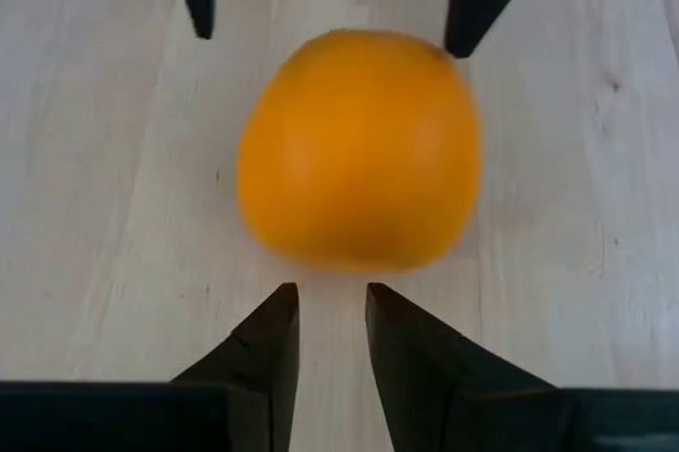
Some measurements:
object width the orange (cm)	7.5
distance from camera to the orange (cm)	11.1
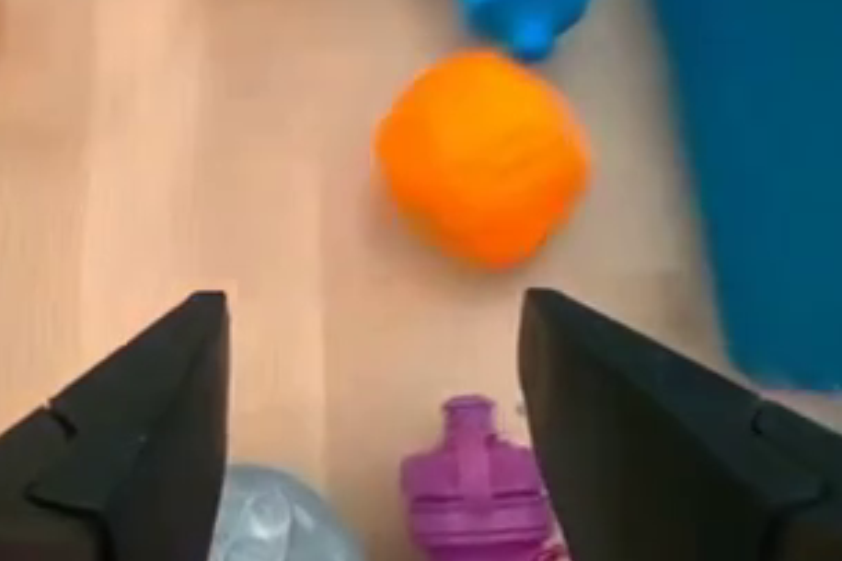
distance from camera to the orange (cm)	28.8
